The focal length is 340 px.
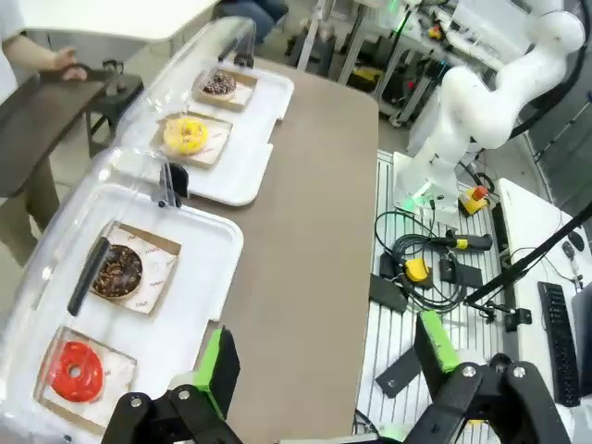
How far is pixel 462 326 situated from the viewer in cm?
78.0

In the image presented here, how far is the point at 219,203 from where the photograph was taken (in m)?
0.624

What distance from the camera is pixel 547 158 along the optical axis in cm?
274.9

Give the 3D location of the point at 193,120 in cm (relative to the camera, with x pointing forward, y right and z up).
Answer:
(68.0, -21.8, 22.8)

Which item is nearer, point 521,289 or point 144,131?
point 144,131

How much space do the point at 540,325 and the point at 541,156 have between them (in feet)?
10.015

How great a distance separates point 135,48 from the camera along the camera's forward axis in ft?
7.465

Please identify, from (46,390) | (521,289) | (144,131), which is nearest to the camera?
(46,390)

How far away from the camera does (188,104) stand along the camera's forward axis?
513 millimetres

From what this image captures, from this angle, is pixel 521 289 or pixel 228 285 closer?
pixel 228 285

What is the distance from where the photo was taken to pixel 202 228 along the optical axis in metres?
0.577

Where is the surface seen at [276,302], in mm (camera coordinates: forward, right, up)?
(550, -30, -127)

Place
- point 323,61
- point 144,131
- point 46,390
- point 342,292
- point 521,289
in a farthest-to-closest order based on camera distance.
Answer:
1. point 323,61
2. point 521,289
3. point 342,292
4. point 144,131
5. point 46,390

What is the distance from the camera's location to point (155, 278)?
51.2 centimetres

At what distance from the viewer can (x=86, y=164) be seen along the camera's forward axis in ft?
5.316

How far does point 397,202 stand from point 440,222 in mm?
149

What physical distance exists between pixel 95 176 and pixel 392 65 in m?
2.254

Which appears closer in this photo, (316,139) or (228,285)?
(228,285)

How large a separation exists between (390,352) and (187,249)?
495 millimetres

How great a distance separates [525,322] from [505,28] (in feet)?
6.524

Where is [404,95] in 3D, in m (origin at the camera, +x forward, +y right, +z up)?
(2.399, 0.866, 1.022)

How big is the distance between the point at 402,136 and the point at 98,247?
2454mm

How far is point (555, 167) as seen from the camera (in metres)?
2.597
